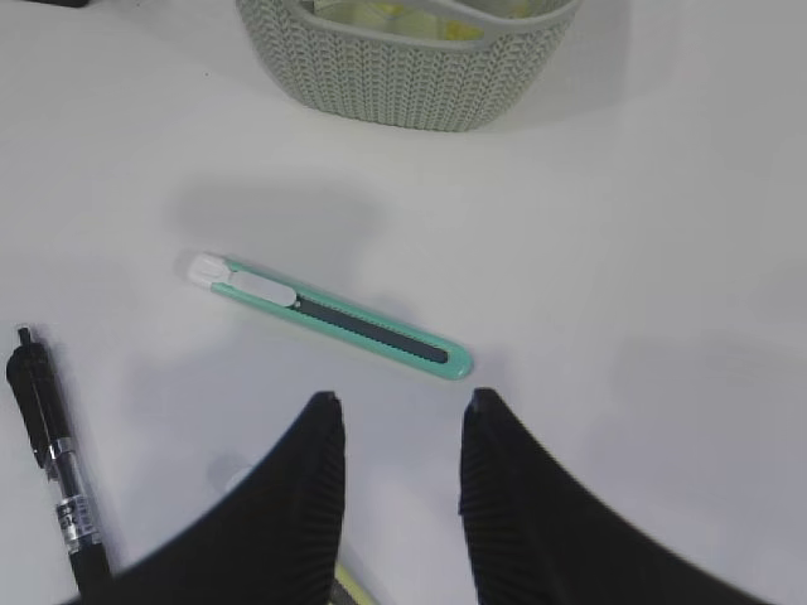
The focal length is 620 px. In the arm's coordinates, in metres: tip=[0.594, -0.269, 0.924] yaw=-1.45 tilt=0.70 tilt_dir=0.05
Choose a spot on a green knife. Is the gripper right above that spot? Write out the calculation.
Green knife: at (330, 316)
Spot straight below the gripper: (373, 432)
Error right in the picture ≈ -0.018 m
Error up in the picture ≈ 0.049 m
Picture right, in the arm's axes = (cos(yaw), sin(yaw)) = (cos(-1.45), sin(-1.45)) = (0.121, -0.993)
Picture up, in the arm's axes = (-sin(yaw), cos(yaw)) = (0.993, 0.121)
Move = error right × picture right + error up × picture up = -0.018 × (0.121, -0.993) + 0.049 × (0.993, 0.121) = (0.046, 0.024) m
Target = tip + move = (0.594, -0.269) + (0.046, 0.024) = (0.640, -0.245) m
Length of the move = √(0.046² + 0.024²) = 0.052 m
Lined up (within 0.02 m)? 0.052 ≥ 0.02, so no
